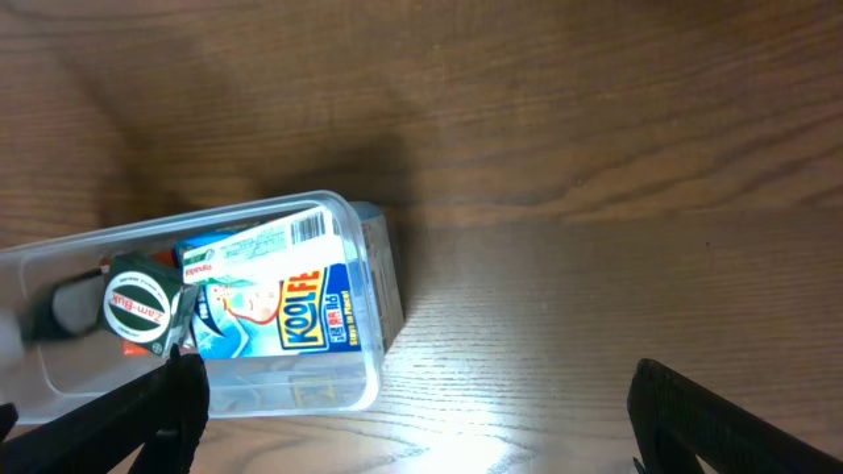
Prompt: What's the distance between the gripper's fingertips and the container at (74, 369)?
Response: 0.412 m

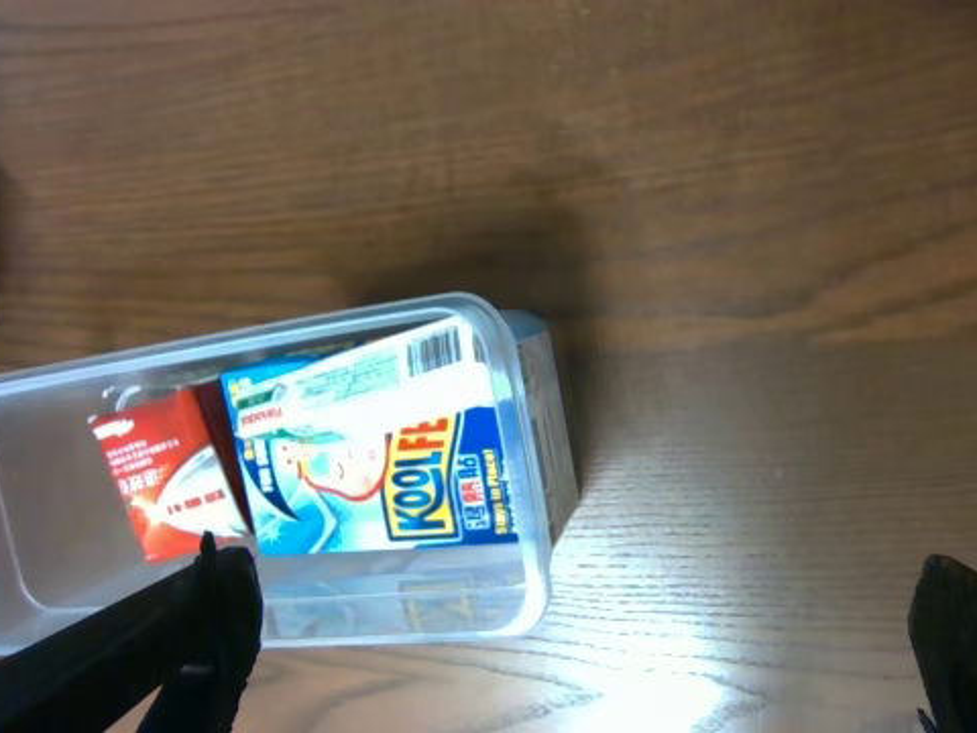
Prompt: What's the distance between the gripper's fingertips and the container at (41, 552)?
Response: 0.403 m

